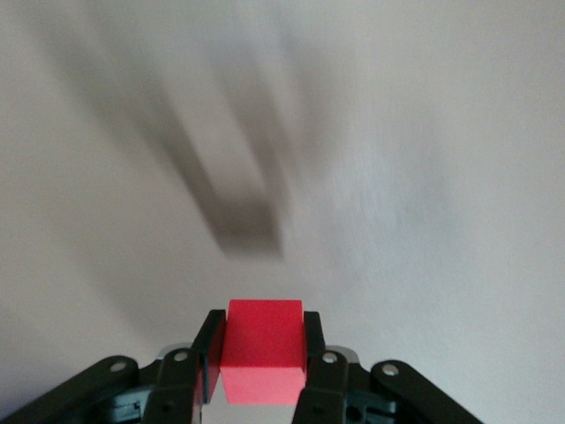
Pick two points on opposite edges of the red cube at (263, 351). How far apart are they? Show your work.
True size ~ 4.6 cm
Edges: (262, 404), (264, 301)
Size in pixels = sqrt((264 - 262)**2 + (404 - 301)**2) = 103 px
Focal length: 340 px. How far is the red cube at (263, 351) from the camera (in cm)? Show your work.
Depth = focal length * true size / size in pixels = 340 * 4.6 / 103 = 15.2 cm
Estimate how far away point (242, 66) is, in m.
0.159
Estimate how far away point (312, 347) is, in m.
0.128
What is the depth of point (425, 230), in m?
0.195
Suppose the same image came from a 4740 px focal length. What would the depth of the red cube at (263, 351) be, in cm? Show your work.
Depth = focal length * true size / size in pixels = 4740 * 4.6 / 103 = 211.7 cm
